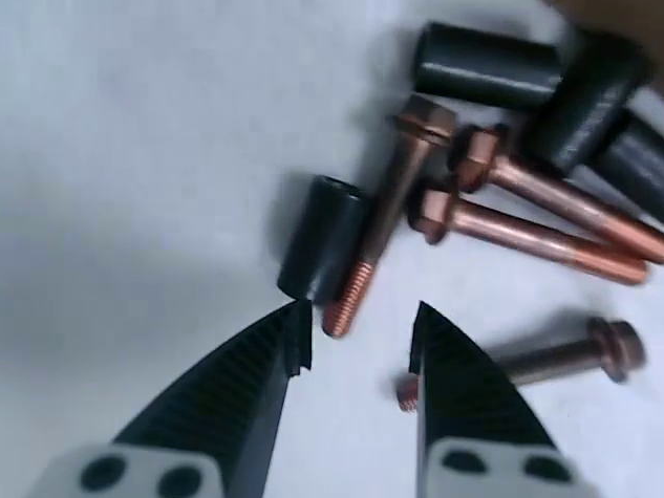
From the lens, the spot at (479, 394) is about 9.6 centimeters away.
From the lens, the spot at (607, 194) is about 15.2 centimeters away.
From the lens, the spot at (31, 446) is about 18.6 centimeters away.
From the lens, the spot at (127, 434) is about 8.3 centimeters away.
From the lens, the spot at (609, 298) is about 16.6 centimeters away.
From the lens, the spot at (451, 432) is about 8.5 centimeters away.
